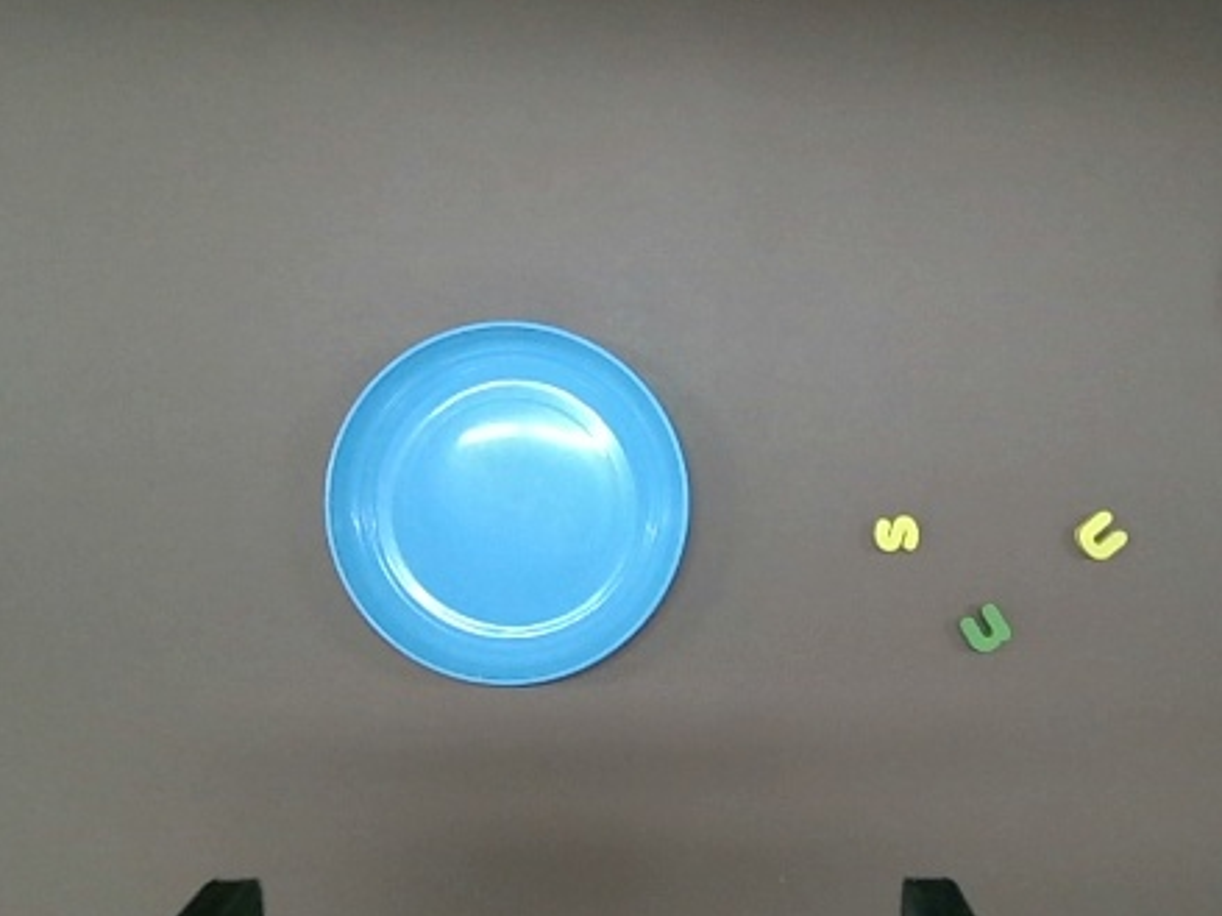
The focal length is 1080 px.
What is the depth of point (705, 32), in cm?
61.2
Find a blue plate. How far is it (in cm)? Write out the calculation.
Pixel: (508, 483)
Endpoints: (327, 503), (688, 503)
Size in pixels = 688 - 327 = 361 px
Real size ~ 19.7 cm
Depth = focal length * real size / size in pixels = 1080 * 19.7 / 361 = 58.9 cm
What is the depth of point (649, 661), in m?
0.611
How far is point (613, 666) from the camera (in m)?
0.611
